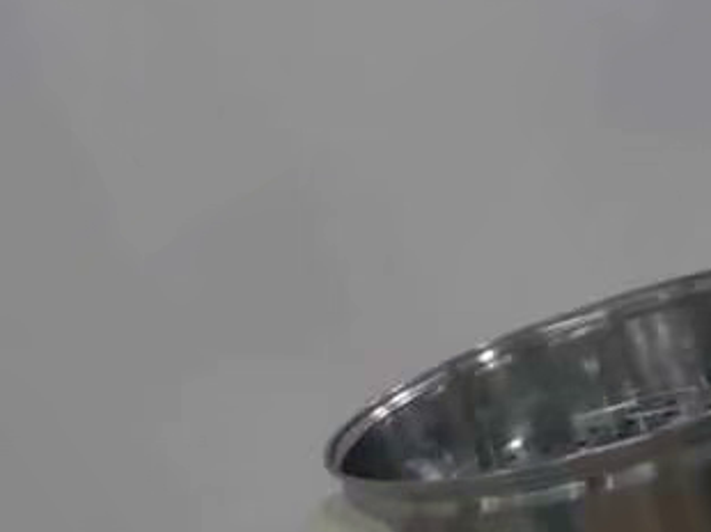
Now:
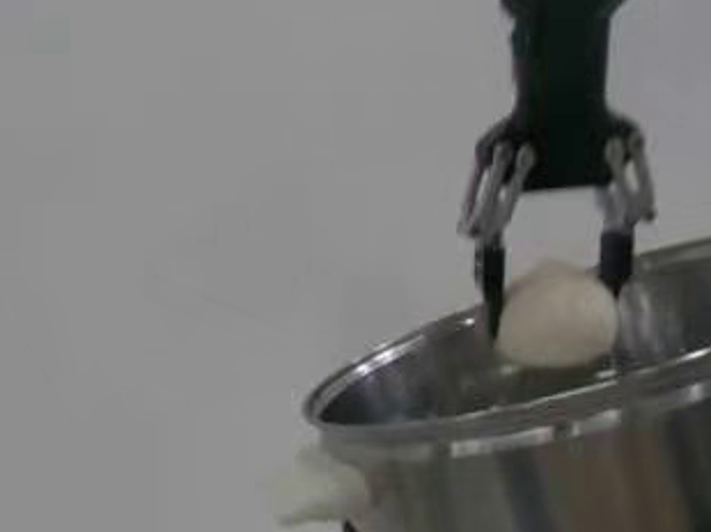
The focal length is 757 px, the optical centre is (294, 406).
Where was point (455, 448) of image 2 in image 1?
[485, 503]
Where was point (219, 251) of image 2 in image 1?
[224, 296]
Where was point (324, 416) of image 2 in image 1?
[345, 466]
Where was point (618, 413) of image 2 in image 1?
[653, 466]
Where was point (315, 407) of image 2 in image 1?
[335, 455]
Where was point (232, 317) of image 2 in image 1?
[240, 362]
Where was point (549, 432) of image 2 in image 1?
[583, 486]
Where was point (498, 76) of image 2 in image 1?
[495, 112]
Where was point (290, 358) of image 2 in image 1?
[299, 401]
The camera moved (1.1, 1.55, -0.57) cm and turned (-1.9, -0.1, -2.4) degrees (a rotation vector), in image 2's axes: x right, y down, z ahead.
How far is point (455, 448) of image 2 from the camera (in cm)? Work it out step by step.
In image 1: (485, 503)
Lens distortion: small
Without the rotation = (485, 503) rotated by (1.9, 0.1, 2.4) degrees = (482, 486)
Disparity in y = 486 − 448 = 38 px
Pixels from centre = 486 − 406 = 80 px
Depth = (focal length × move down − pixels from centre × move ahead) ÷ disparity = (757 × 1.55 − 80 × (-0.57)) ÷ 38 = (1173.35 − (-45.6)) ÷ 38 = 1218.95 ÷ 38 = 32.1 cm
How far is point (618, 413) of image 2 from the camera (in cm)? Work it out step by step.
In image 1: (653, 466)
Lens distortion: small
Without the rotation = (653, 466) rotated by (1.9, 0.1, 2.4) degrees = (651, 456)
Disparity in y = 456 − 413 = 43 px
Pixels from centre = 456 − 406 = 50 px
Depth = (focal length × move down − pixels from centre × move ahead) ÷ disparity = (757 × 1.55 − 50 × (-0.57)) ÷ 43 = (1173.35 − (-28.5)) ÷ 43 = 1201.85 ÷ 43 = 27.9 cm
